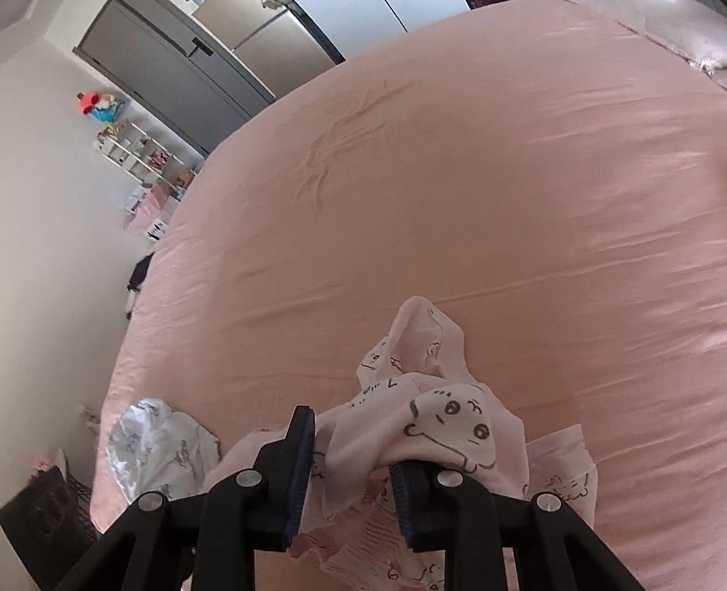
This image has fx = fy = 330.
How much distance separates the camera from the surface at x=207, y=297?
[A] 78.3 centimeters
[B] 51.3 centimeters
[B] 51.3 centimeters
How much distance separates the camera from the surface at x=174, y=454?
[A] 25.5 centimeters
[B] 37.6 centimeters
[B] 37.6 centimeters
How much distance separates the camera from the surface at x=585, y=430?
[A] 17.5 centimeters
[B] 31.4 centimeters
[A] 17.5 centimeters
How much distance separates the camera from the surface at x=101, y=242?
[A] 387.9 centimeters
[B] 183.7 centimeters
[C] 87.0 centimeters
[B] 183.7 centimeters
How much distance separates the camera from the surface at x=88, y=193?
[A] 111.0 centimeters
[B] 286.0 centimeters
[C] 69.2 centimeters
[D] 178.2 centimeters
[D] 178.2 centimeters
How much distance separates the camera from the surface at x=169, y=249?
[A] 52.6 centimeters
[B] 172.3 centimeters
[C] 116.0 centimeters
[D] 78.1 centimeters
[D] 78.1 centimeters
